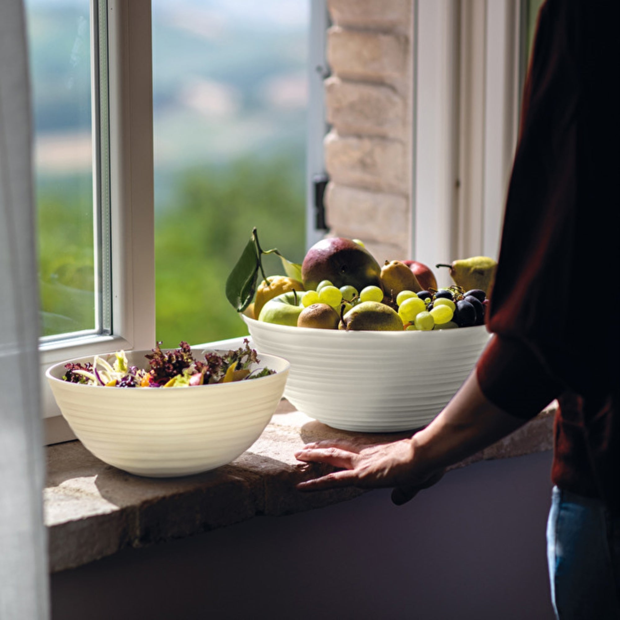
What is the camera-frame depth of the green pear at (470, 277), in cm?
232.4
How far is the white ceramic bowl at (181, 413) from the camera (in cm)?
201.1
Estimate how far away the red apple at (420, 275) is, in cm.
229.0
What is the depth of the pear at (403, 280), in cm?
223.3
